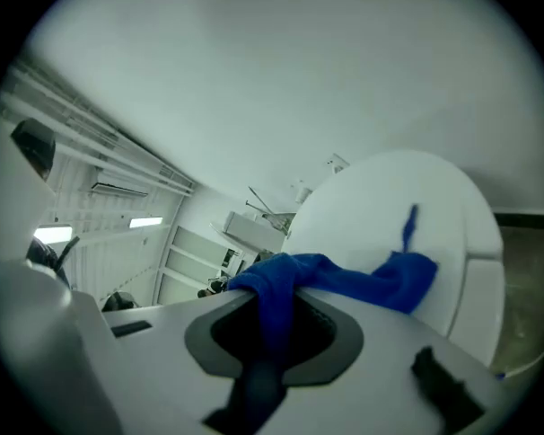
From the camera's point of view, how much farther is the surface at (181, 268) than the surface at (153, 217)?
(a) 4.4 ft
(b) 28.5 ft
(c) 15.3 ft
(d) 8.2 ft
a
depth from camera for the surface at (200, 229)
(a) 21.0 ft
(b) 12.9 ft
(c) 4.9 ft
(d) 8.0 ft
b
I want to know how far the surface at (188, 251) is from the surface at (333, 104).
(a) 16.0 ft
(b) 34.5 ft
a
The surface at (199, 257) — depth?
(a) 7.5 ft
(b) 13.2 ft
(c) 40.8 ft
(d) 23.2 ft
b
